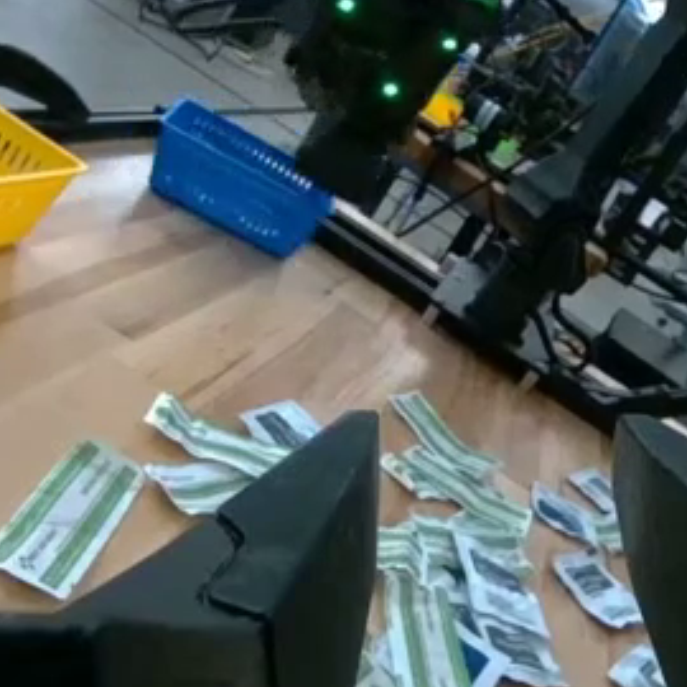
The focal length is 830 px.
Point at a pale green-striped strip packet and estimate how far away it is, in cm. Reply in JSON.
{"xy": [47, 545], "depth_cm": 30.2}
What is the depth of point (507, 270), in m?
0.749
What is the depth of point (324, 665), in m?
0.076
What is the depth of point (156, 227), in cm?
59.8
